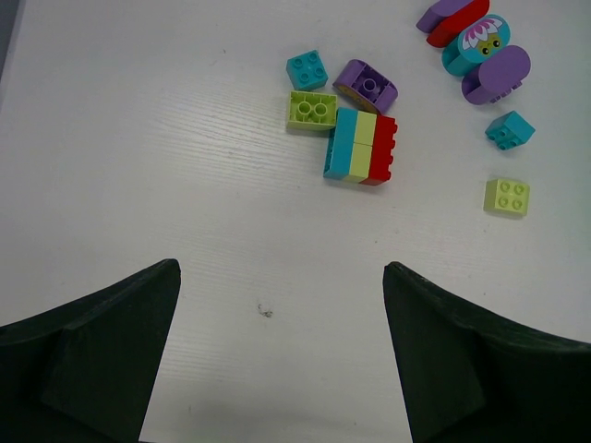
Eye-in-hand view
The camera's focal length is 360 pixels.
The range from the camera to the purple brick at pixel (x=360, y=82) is 36.4 cm.
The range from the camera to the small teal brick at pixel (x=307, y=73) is 34.9 cm.
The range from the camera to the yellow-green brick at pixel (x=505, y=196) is 37.2 cm.
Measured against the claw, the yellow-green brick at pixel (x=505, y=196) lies right.
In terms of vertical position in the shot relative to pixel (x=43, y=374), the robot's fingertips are further up.
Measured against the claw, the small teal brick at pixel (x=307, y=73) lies right.
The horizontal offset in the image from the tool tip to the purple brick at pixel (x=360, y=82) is 7.4 cm to the right.
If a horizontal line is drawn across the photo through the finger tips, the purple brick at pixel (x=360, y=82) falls above it.
